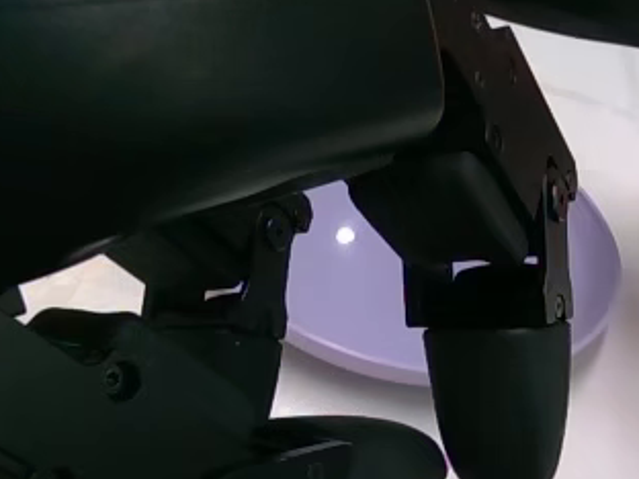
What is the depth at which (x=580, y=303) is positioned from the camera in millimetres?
359

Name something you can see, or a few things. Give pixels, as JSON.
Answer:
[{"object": "plate", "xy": [578, 275]}]

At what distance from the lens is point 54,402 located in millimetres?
85

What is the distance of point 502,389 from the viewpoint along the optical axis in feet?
0.441

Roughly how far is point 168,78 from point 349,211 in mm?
303

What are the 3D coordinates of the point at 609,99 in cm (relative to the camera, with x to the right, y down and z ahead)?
(19.1, -9.4, 52.8)

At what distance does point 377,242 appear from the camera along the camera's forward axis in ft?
1.183

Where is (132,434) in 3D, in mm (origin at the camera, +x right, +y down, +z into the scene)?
(-20, 22, 92)

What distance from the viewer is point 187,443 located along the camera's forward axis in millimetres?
97

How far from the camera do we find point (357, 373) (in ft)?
1.026

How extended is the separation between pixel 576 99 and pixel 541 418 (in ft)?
1.381

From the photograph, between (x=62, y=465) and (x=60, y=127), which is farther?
(x=62, y=465)

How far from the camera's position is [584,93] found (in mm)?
526

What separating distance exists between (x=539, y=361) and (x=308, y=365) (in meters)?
0.185

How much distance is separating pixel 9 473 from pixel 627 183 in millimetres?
430

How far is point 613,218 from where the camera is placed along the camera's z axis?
16.80 inches
